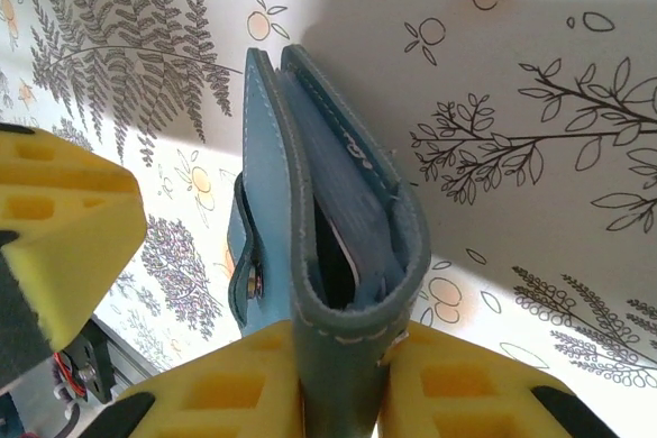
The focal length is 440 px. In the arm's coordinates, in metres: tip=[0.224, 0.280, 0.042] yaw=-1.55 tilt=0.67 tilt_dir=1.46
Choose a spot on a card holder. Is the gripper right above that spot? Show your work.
Card holder: at (336, 355)
Where the gripper would land: (413, 271)
Gap right in the image ≈ 0.020 m (measured parallel to the ground, though from here the point appears left of the landing spot)
Gap up in the image ≈ 0.028 m (measured parallel to the ground, though from here the point appears below the landing spot)
Image right, in the arm's axes = (cos(yaw), sin(yaw)) = (cos(-1.55), sin(-1.55)) = (0.021, -1.000)
Image up, in the arm's axes = (-sin(yaw), cos(yaw)) = (1.000, 0.021)
Move = gap right * image right + gap up * image up = 0.020 * (0.021, -1.000) + 0.028 * (1.000, 0.021) = (0.028, -0.019) m
New position = tip + move = (0.224, 0.280) + (0.028, -0.019) = (0.252, 0.261) m
Length of the move = sqrt(0.028^2 + (-0.019)^2) = 0.034 m
Lined up (within 0.02 m)? 0.034 >= 0.02, so no
